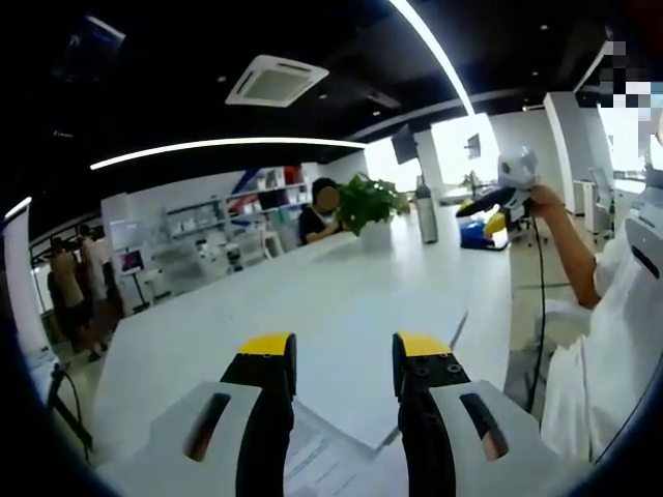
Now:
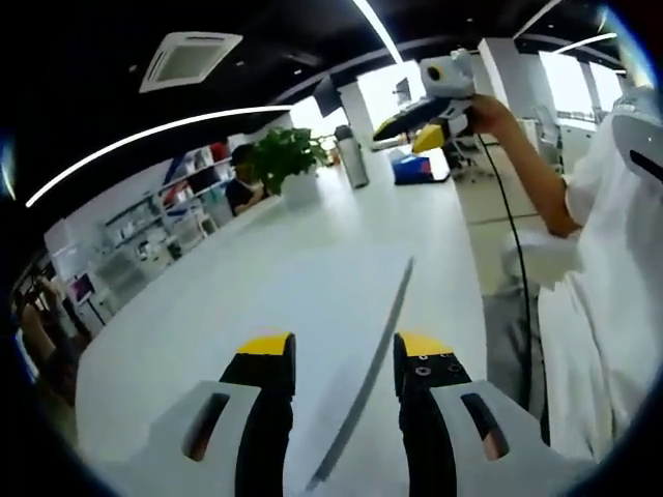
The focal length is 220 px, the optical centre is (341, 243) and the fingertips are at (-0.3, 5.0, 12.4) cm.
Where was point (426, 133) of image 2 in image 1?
[493, 220]
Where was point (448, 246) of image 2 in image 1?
[493, 308]
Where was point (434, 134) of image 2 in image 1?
[499, 221]
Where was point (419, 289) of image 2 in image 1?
[464, 342]
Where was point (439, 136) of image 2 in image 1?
[502, 223]
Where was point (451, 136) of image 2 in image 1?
[511, 221]
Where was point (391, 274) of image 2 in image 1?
[448, 322]
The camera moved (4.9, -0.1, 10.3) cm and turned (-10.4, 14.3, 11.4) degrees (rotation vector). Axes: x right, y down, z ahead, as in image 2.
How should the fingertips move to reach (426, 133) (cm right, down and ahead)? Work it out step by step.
Match in image 1: (493, 220)
Lens distortion: too large to triangulate
Depth by eye ≈ 22.3 cm
Right of the camera ≈ 10.0 cm
Down from the camera ≈ -13.1 cm
Offset = (right, down, depth) - fingertips = (10.0, -13.1, 22.3) - (-0.3, 5.0, 12.4) = (10.3, -18.1, 9.9) cm
Between the fingers? no
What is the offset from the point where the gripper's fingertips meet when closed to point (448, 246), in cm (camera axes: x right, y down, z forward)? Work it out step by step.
Match in image 1: (493, 308)
Lens distortion: too large to triangulate
Depth by eye ≈ 29.0 cm
Right of the camera ≈ 15.3 cm
Down from the camera ≈ 0.5 cm
Offset = (right, down, depth) - fingertips = (15.3, 0.5, 29.0) - (-0.3, 5.0, 12.4) = (15.6, -4.5, 16.6) cm
Between the fingers? no
